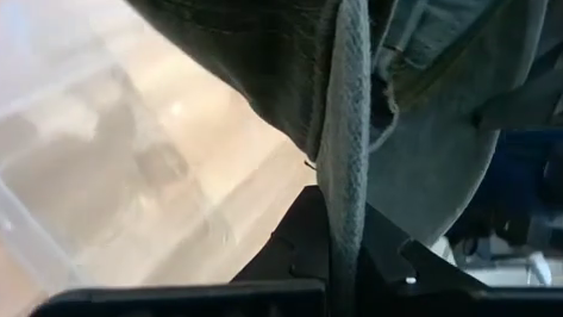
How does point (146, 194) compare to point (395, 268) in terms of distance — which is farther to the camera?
point (146, 194)

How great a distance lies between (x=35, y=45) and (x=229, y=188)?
211mm

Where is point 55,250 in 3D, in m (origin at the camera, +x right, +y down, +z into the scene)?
(-0.164, 0.067, 0.288)

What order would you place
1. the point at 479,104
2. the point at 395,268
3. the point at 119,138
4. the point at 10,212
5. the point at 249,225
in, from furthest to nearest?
the point at 249,225 > the point at 119,138 > the point at 10,212 > the point at 479,104 > the point at 395,268

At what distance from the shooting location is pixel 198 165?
15.17 inches

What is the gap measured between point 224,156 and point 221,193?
0.127 feet

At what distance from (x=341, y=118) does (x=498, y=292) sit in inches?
1.80

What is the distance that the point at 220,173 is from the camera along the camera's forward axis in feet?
1.33

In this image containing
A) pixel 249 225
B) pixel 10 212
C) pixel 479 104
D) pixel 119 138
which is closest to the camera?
pixel 479 104

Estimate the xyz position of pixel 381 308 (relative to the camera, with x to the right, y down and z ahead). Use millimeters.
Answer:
(17, 25, 65)

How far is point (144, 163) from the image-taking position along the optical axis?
346mm

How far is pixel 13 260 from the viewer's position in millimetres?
270

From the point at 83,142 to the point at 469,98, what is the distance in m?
0.28

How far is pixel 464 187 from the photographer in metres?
0.19

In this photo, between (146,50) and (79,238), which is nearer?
(79,238)

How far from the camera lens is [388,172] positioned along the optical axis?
18.0 cm

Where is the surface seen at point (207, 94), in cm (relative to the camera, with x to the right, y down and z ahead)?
(-7.7, -6.7, 40.6)

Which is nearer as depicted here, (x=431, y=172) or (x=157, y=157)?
(x=431, y=172)

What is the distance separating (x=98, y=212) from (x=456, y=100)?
0.27 metres

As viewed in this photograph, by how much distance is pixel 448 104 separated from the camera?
0.595 feet

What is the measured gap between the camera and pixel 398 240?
0.244ft

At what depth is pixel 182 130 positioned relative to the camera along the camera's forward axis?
378 mm
